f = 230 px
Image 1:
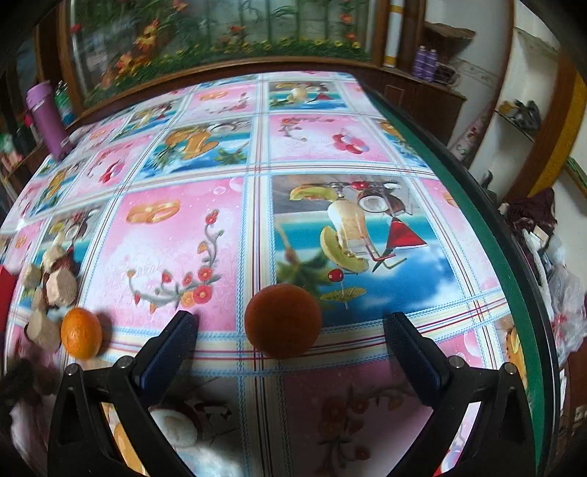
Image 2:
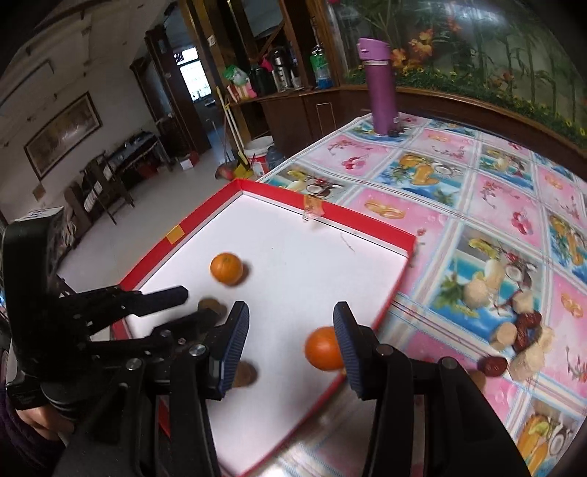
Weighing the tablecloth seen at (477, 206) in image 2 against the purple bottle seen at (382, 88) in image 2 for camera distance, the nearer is the tablecloth.
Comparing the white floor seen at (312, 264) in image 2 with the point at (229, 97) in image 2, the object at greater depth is the point at (229, 97) in image 2.
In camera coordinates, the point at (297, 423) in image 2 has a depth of 0.11m.
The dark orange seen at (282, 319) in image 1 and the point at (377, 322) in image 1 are 0.06m apart.
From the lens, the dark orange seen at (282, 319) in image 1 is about 0.09m away.
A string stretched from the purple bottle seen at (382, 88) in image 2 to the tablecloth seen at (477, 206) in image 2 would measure 0.30m.
